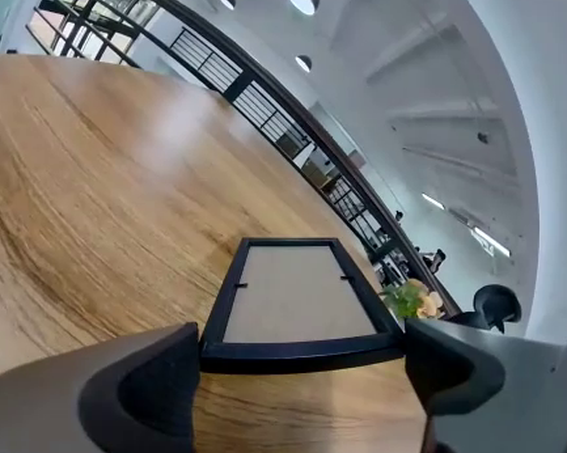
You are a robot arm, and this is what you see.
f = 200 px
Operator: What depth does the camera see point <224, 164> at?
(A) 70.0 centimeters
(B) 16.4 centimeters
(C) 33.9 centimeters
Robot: (C)
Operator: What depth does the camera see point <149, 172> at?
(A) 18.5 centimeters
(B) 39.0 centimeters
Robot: (A)
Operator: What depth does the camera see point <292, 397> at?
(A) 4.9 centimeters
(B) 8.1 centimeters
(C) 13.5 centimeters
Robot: (C)
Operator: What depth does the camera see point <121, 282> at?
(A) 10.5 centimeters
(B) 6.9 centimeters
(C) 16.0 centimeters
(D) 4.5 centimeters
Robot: (A)
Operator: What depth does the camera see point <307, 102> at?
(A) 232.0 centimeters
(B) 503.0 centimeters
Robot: (B)
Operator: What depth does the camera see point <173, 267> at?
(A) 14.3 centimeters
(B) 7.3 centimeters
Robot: (A)
